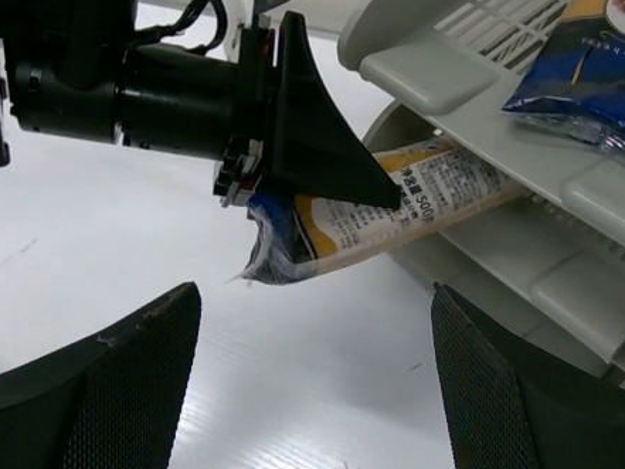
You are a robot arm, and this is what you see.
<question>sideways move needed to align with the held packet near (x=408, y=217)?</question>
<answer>From here, 4.7 centimetres to the right.</answer>
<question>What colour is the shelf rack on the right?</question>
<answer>The shelf rack is a pale grey or off-white.</answer>
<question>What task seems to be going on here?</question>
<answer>A robot arm seems to be putting a packet onto a shelf or taking it off.</answer>
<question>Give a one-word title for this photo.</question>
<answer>Gripping</answer>
